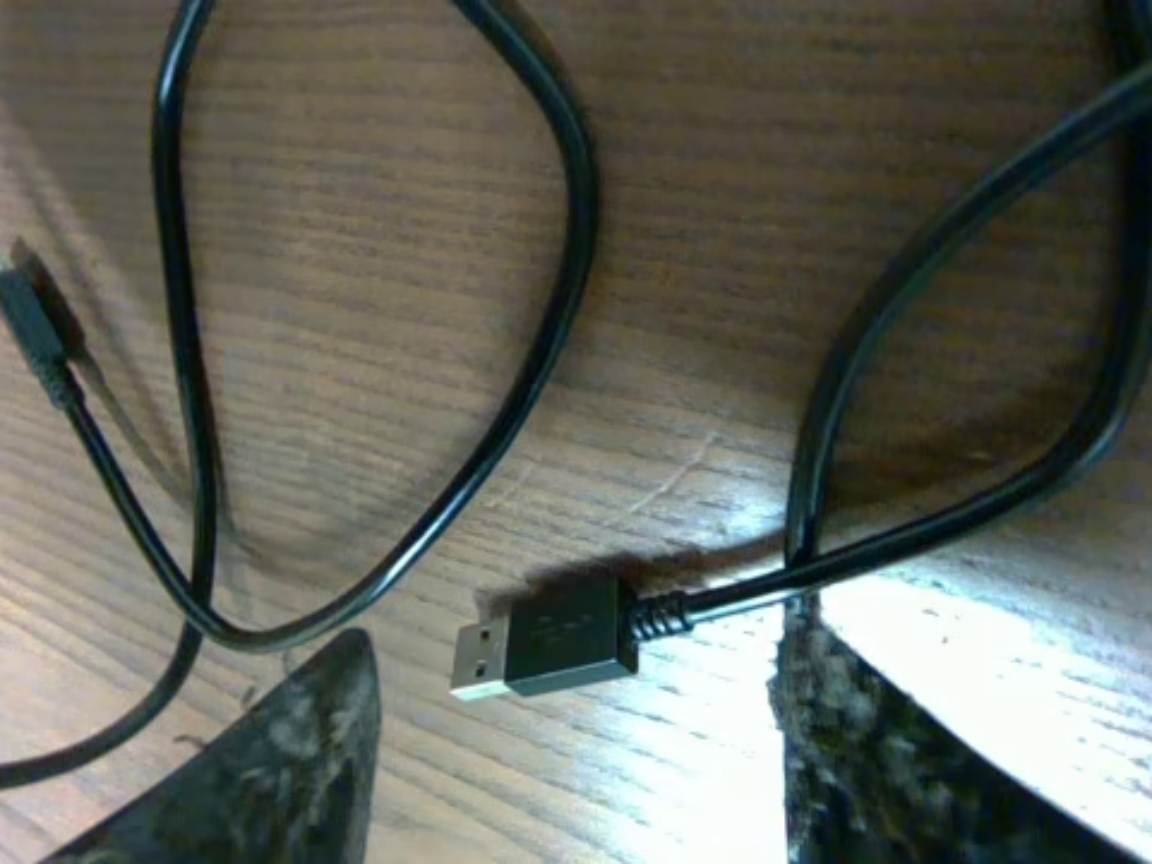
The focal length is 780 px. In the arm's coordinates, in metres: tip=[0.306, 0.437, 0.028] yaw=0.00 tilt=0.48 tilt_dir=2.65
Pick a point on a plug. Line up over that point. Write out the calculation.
Plug: pixel (555, 646)
Going straight down, the gripper lands at: (642, 616)
Gap right in the image ≈ -0.013 m
Gap up in the image ≈ -0.006 m
Image right, in the arm's axes = (cos(yaw), sin(yaw)) = (cos(0.00), sin(0.00)) = (1.000, 0.000)
Image up, in the arm's axes = (-sin(yaw), cos(yaw)) = (0.000, 1.000)
Move = gap right × image right + gap up × image up = -0.013 × (1.000, 0.000) + (-0.006) × (0.000, 1.000) = (-0.013, -0.006) m
Goal = tip + move = (0.306, 0.437) + (-0.013, -0.006) = (0.293, 0.431) m
Distance to move = √((-0.013)² + (-0.006)²) = 0.014 m
Lined up before the move (within 0.02 m)? 0.014 < 0.02, so yes
